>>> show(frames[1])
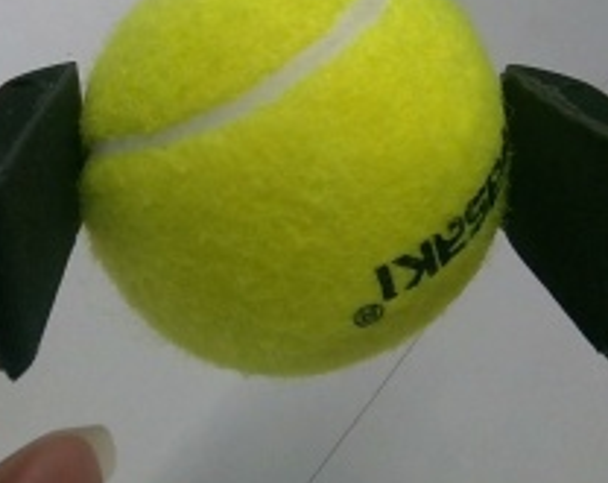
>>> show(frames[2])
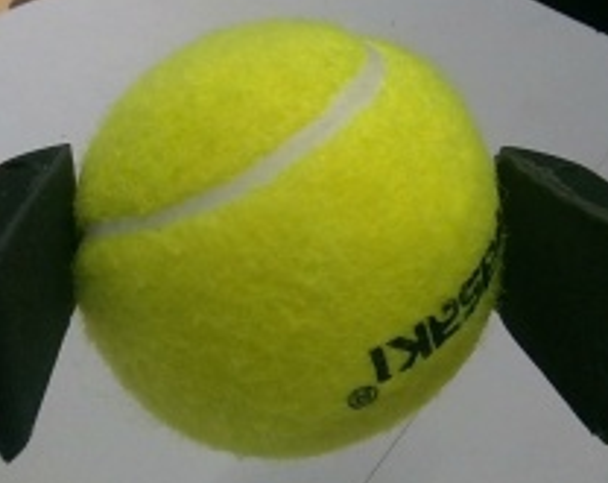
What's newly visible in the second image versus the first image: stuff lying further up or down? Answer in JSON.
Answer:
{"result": "up"}
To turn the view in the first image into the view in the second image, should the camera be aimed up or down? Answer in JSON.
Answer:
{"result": "up"}
